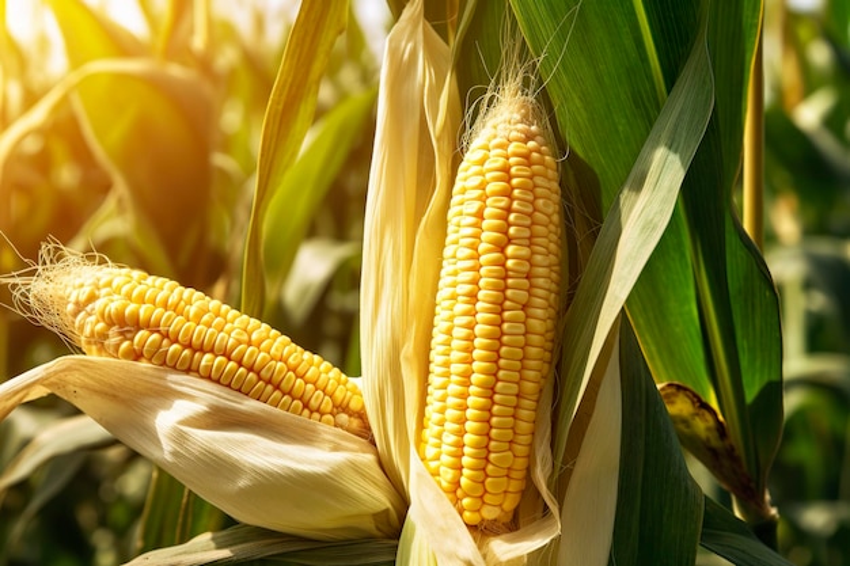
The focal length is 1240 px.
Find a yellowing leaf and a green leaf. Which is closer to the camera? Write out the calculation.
Yellowing leaf: pixel (708, 439), depth ≈ 51.6 cm
Green leaf: pixel (311, 182), depth ≈ 70.2 cm
Depths: 51.6 < 70.2
Closer: yellowing leaf
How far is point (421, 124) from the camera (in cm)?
47.5
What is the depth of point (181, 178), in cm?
80.4
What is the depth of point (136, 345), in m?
0.458
